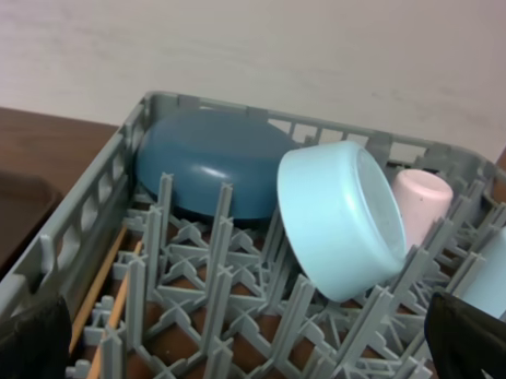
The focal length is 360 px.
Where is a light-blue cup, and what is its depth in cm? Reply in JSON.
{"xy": [340, 213], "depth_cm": 21.1}
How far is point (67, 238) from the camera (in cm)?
23.3
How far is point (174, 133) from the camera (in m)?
0.356
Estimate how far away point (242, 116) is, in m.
0.436
